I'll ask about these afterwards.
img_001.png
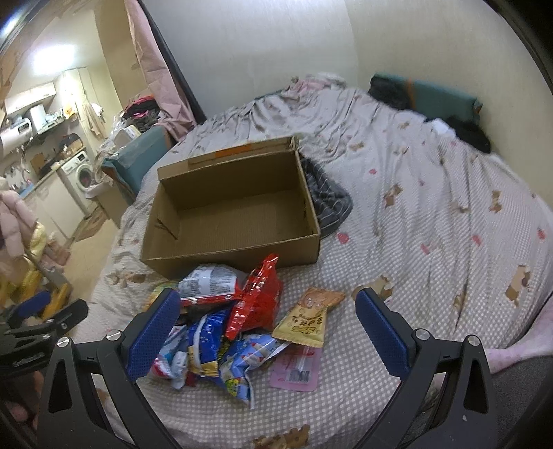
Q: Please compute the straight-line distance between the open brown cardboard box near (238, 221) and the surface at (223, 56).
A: 157.3 centimetres
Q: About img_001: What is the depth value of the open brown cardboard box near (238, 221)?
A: 43.5 centimetres
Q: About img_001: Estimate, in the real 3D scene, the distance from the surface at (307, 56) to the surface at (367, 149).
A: 134.8 centimetres
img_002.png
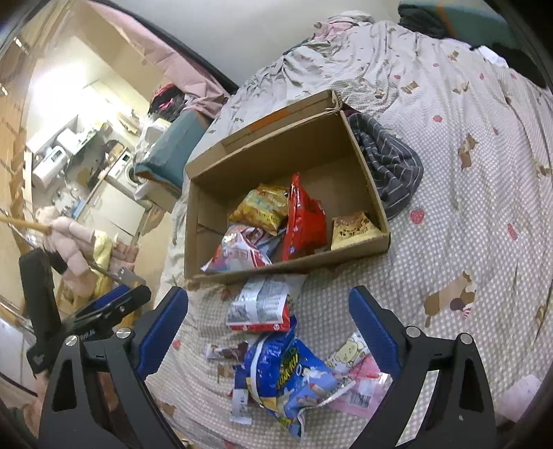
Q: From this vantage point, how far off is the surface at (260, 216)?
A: 31.4 centimetres
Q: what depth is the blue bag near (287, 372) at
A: 20.1 centimetres
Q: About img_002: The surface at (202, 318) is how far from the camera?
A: 33.4 centimetres
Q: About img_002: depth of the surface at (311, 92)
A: 57.2 centimetres
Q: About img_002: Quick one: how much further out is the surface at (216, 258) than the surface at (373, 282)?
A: 7.5 centimetres
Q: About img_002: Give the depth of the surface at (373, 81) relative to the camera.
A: 43.6 centimetres
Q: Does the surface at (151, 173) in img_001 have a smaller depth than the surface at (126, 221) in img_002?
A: yes
